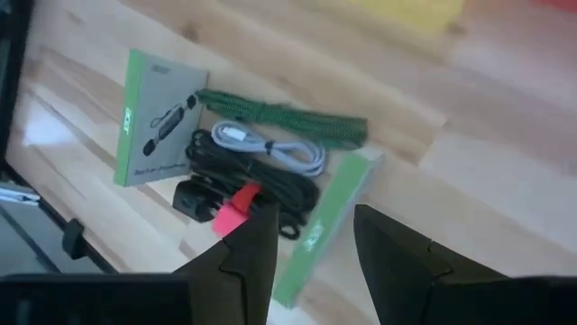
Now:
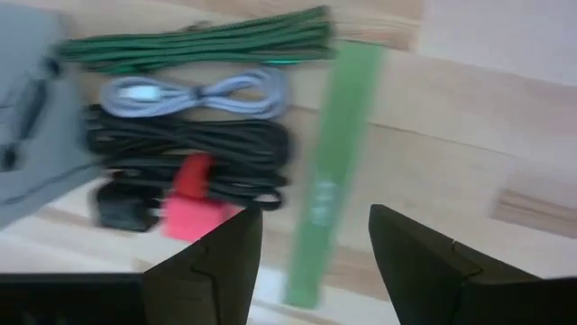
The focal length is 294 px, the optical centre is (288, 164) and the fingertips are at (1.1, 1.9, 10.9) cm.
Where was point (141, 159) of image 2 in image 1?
[216, 174]
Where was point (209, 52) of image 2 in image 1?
[284, 123]
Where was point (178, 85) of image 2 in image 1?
[259, 136]
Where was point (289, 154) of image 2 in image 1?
[312, 205]
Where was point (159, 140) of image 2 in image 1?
[232, 166]
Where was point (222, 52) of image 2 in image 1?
[292, 126]
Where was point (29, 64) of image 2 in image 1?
[184, 99]
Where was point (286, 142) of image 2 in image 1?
[312, 195]
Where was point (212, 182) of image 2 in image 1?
[255, 205]
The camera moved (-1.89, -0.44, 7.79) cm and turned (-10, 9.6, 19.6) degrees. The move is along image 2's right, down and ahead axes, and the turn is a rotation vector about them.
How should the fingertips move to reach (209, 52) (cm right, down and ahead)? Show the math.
Match in image 1: (284, 123)
Lens distortion: small
With the camera's turn undone = (284, 123) rotated by (10, -9.6, -19.6) degrees = (210, 81)
Disparity in y = 81 - 52 = 29 px
Pixels from centre = 81 - 164 = -83 px
Depth = (focal length * move down - pixels from centre * move ahead) / disparity = (294 * (-0.44) - (-83) * 7.79) / 29 = (-129.36 - (-646.57)) / 29 = 517.21 / 29 = 17.8 cm
Right of the camera = (x - centre x) * depth / focal length = (209 - 288) * 17.8 / 294 = -4.8 cm
Down from the camera = (y - centre y) * depth / focal length = (52 - 164) * 17.8 / 294 = -6.8 cm
From the fingertips = (right, down, depth) - fingertips = (-4.8, -6.8, 17.8) - (1.1, 1.9, 10.9) = (-5.9, -8.7, 6.9) cm
If I closed now, would that point be between the fingertips? no
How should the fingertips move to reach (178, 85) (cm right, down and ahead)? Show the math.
Match in image 1: (259, 136)
Lens distortion: small
With the camera's turn undone = (259, 136) rotated by (10, -9.6, -19.6) degrees = (190, 103)
Disparity in y = 103 - 85 = 18 px
Pixels from centre = 103 - 164 = -61 px
Depth = (focal length * move down - pixels from centre * move ahead) / disparity = (294 * (-0.44) - (-61) * 7.79) / 18 = (-129.36 - (-475.19)) / 18 = 345.83 / 18 = 19.2 cm
Right of the camera = (x - centre x) * depth / focal length = (178 - 288) * 19.2 / 294 = -7.2 cm
Down from the camera = (y - centre y) * depth / focal length = (85 - 164) * 19.2 / 294 = -5.2 cm
From the fingertips = (right, down, depth) - fingertips = (-7.2, -5.2, 19.2) - (1.1, 1.9, 10.9) = (-8.3, -7.1, 8.3) cm
If I closed now, would that point be between the fingertips? no
